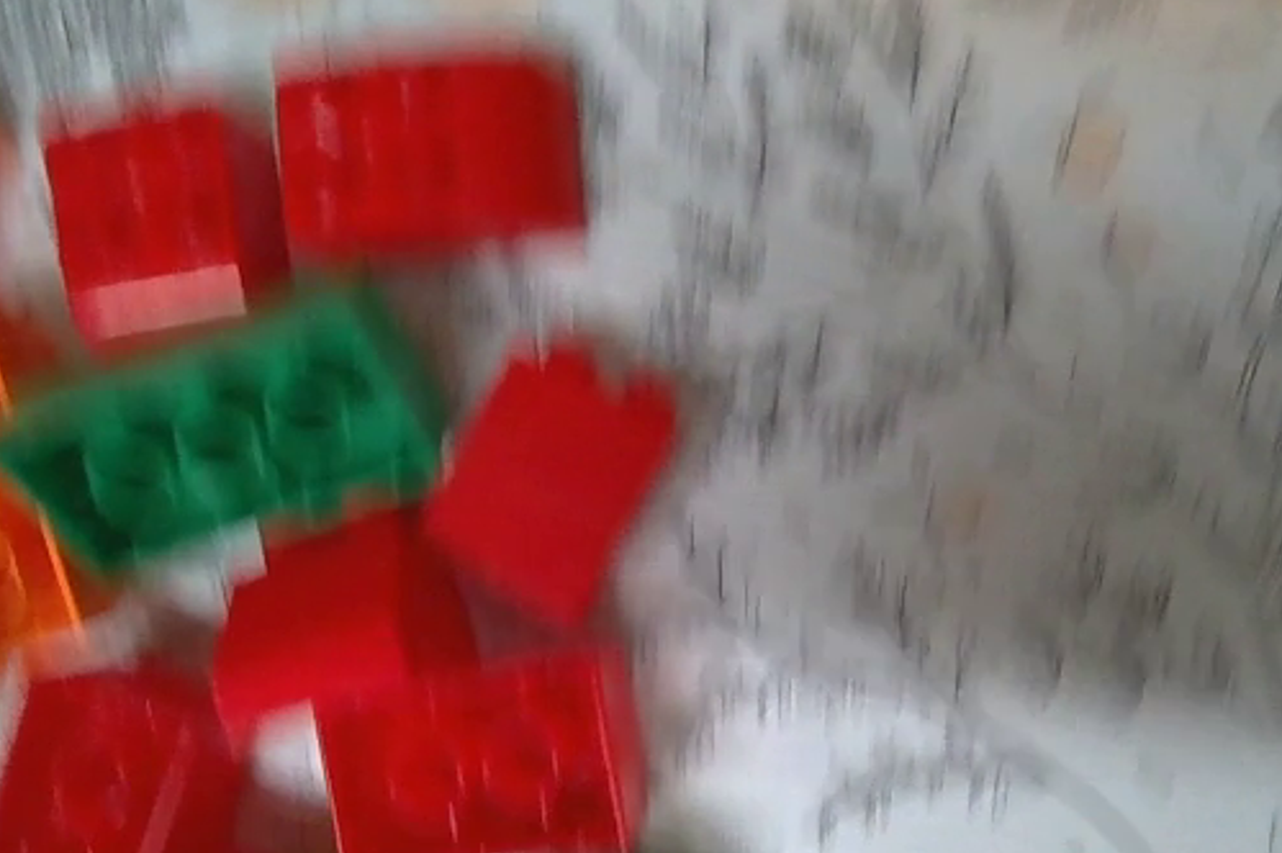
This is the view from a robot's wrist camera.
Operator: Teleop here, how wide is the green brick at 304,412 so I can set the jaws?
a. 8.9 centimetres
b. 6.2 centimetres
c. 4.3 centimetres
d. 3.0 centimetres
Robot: d
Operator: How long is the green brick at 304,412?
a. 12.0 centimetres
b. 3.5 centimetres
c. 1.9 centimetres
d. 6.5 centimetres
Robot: d
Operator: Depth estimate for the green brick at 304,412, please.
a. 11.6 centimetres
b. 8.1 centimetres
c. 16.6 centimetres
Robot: c
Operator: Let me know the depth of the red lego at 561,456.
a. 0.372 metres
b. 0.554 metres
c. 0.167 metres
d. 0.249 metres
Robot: c
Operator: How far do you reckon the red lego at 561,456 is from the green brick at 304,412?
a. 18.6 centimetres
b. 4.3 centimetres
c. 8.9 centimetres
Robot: b
